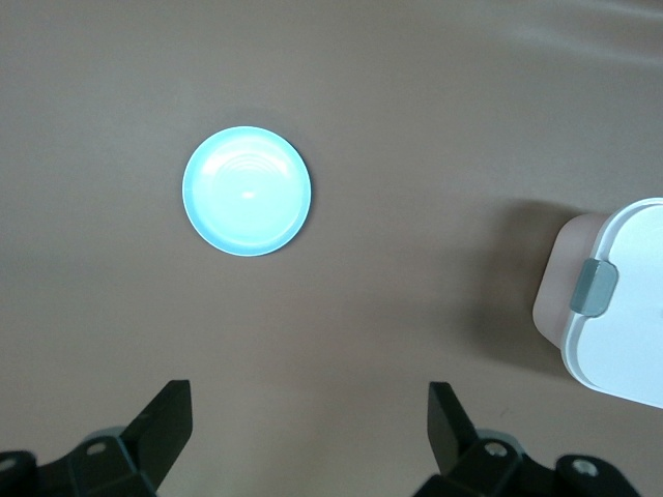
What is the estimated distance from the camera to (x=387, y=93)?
575mm

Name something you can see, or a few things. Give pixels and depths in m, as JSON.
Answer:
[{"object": "white lidded box", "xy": [622, 311], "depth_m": 0.460}]

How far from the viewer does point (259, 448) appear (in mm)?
652

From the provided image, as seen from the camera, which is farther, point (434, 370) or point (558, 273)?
point (434, 370)

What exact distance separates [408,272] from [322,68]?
1.058 ft

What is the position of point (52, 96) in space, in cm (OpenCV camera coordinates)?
(-40.9, -22.6, 57.6)

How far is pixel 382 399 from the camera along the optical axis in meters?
0.639

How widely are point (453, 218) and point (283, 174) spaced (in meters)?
0.260

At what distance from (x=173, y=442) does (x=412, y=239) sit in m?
0.506

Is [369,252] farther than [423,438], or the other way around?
[423,438]

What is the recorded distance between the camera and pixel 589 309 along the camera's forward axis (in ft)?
1.501

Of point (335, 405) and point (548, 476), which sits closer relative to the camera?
point (548, 476)

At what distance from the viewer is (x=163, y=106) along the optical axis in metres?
0.577

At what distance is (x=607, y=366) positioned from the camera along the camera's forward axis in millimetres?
470

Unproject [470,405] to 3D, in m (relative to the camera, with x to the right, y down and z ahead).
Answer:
(0.218, 0.245, 0.640)

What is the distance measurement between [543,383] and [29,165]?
2.806 ft

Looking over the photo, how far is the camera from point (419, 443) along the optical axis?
2.132 ft

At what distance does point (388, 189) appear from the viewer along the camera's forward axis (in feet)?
1.948
